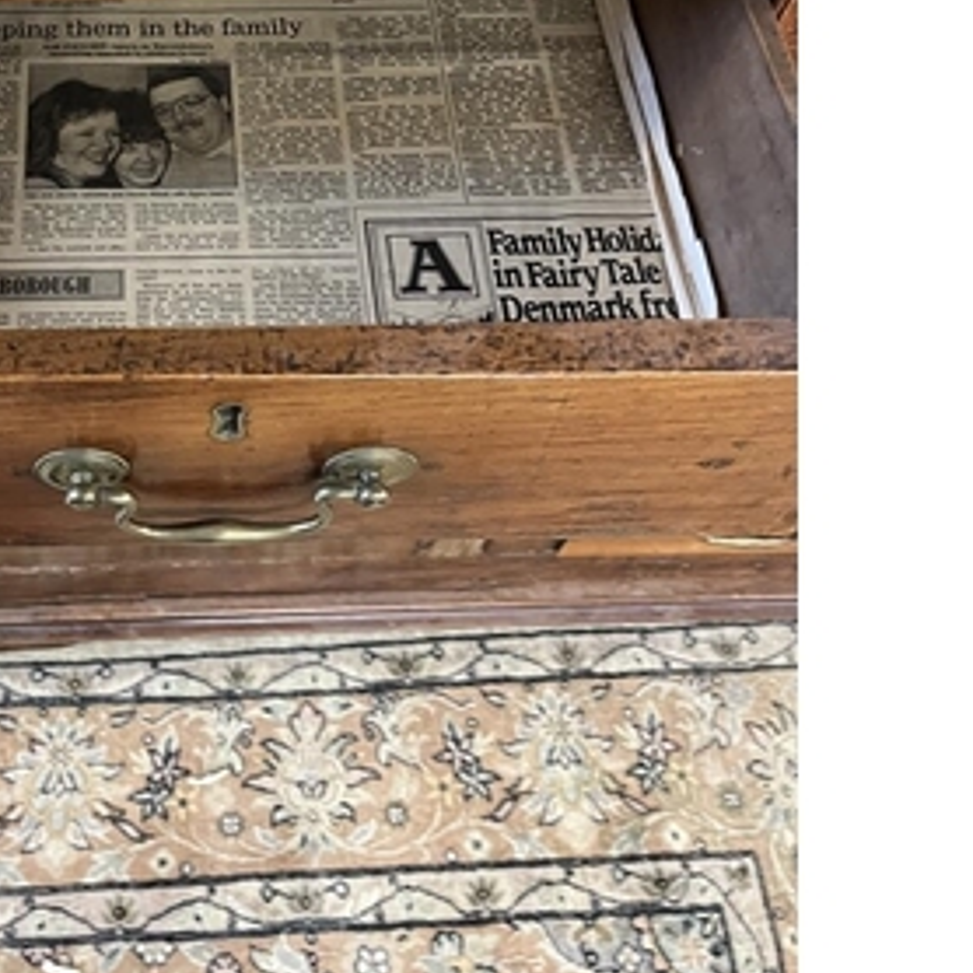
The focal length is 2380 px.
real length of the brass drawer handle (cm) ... 13.9
